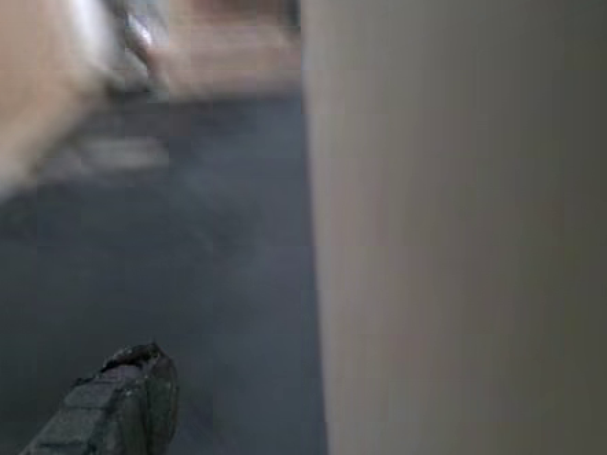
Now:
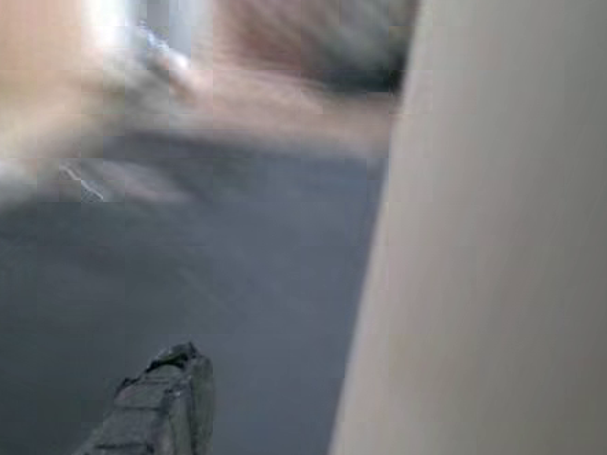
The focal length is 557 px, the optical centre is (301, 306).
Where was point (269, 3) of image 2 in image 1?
out of view
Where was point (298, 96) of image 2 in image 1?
[275, 36]
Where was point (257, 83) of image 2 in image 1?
[230, 32]
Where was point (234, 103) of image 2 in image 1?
[212, 60]
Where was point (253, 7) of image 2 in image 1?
out of view
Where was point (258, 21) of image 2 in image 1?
out of view
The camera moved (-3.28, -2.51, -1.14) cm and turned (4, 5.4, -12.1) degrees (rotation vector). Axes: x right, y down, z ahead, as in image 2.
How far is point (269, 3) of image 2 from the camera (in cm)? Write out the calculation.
Same point in image 1: out of view, so can't triangulate
Estimated depth ≈ 75.3 cm
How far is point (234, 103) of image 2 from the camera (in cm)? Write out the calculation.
Same point in image 1: (212, 60)
Lens distortion: small
Without the rotation = (212, 60) rotated by (-4, -5.4, 12.1) degrees = (210, 83)
Parallax in x = 210 − 234 = -24 px
Pixels from centre = 210 − 301 = -91 px
Depth = (focal length × move right − pixels from centre × move ahead) / parallax = (557 × (-3.28) − (-91) × (-1.14)) / (-24) = (-1826.96 − 103.74) / (-24) = -1930.7 / (-24) = 80.4 cm
